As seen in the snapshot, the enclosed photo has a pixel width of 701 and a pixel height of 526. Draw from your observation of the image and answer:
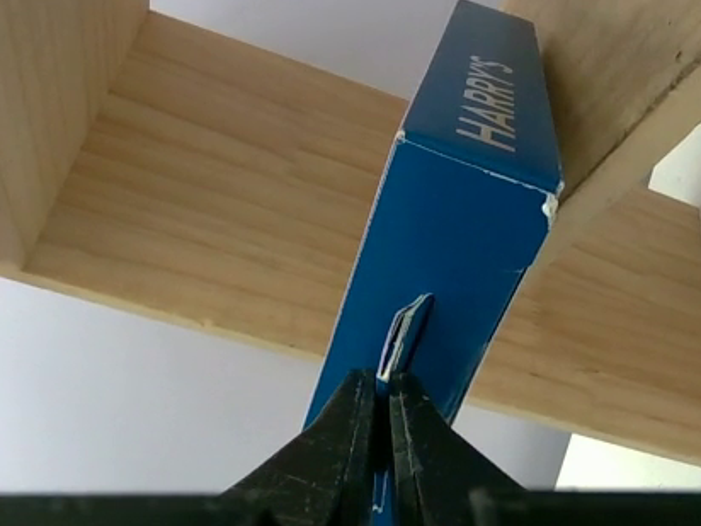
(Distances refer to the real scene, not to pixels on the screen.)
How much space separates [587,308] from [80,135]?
1.032ft

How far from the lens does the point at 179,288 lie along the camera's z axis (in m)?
0.354

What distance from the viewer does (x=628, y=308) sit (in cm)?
42.7

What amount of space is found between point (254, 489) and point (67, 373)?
51.6 cm

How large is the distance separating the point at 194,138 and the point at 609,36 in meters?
0.252

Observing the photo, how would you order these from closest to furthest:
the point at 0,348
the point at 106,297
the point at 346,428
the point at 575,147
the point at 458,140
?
1. the point at 346,428
2. the point at 458,140
3. the point at 575,147
4. the point at 106,297
5. the point at 0,348

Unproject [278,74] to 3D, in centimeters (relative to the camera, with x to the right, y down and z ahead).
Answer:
(-4.6, -12.2, 44.1)

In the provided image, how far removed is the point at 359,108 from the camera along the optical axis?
1.466 feet

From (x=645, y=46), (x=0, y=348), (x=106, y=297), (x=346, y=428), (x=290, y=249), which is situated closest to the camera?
(x=346, y=428)

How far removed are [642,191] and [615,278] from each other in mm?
87

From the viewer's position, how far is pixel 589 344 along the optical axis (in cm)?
40.4

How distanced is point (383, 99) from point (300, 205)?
109 mm

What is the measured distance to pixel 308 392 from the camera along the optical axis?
576 mm

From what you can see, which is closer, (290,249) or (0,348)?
(290,249)

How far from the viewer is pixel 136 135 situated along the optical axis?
1.278ft

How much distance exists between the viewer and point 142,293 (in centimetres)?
34.7

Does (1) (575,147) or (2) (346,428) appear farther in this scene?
(1) (575,147)

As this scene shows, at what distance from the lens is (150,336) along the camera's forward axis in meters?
0.555

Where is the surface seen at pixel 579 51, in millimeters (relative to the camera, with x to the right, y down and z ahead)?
(83, -77, 242)

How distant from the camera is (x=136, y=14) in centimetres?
40.8

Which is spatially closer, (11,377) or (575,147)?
(575,147)

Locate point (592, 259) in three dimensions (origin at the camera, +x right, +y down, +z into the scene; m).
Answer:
(0.161, -0.002, 0.438)

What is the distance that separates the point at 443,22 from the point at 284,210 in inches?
11.30
